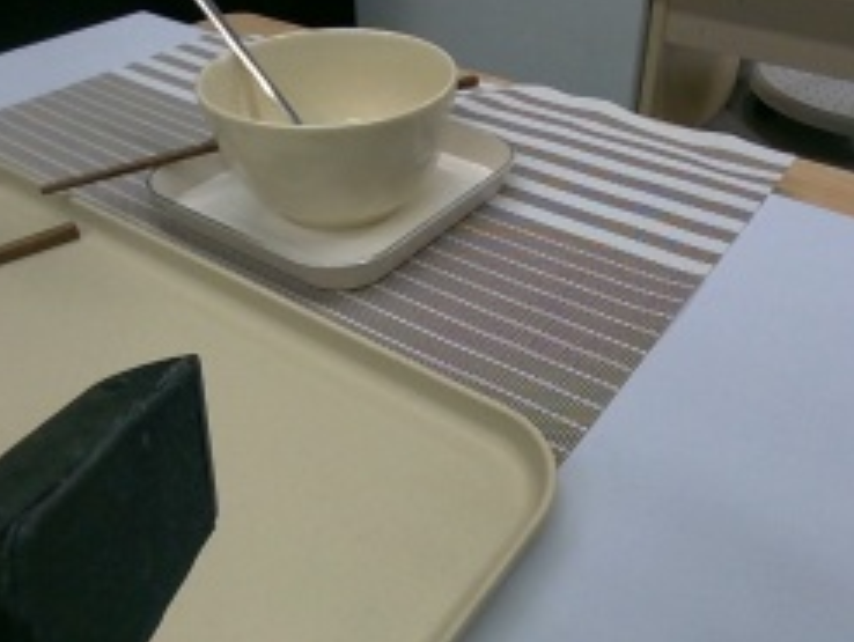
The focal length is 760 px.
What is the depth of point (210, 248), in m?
0.36
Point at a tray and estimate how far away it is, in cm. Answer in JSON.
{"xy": [383, 470], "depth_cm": 25.4}
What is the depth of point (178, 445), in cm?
8.0
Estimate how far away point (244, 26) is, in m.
0.64
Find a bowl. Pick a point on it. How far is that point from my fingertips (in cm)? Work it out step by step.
Where the fingertips would meet: at (541, 382), depth ≈ 11.2 cm
Bowl: at (338, 171), depth ≈ 32.7 cm
Forward = object depth - fingertip depth = 32.7 - 11.2 = 21.5 cm
Right of the fingertips ≈ -7.1 cm
Down from the fingertips ≈ -7.9 cm
Total distance = sqrt(forward^2 + right^2 + down^2) = sqrt(21.5^2 + (-7.1)^2 + (-7.9)^2) = 24.0 cm
